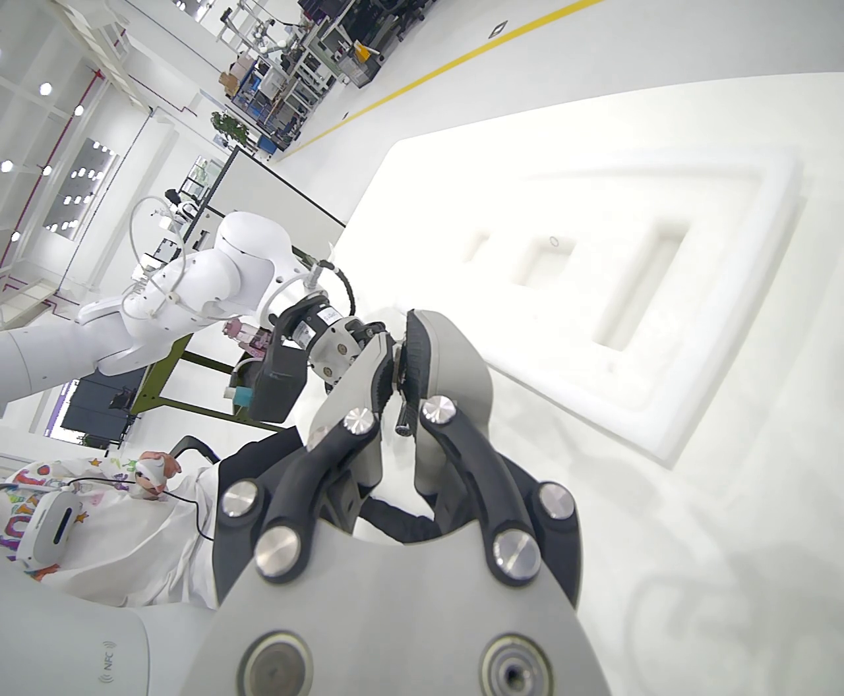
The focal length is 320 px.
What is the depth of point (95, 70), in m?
4.61
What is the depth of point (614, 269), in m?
0.23
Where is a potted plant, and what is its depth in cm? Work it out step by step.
Pixel: (227, 126)
Edges: (211, 117), (248, 137)
Size in the image = sqrt((248 - 211)**2 + (137 - 117)**2) = 42 px
True size ~ 66.2 cm
Distance from the camera = focal length * true size / size in the image = 320 * 66.2 / 42 = 504.4 cm
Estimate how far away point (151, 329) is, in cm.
35.4
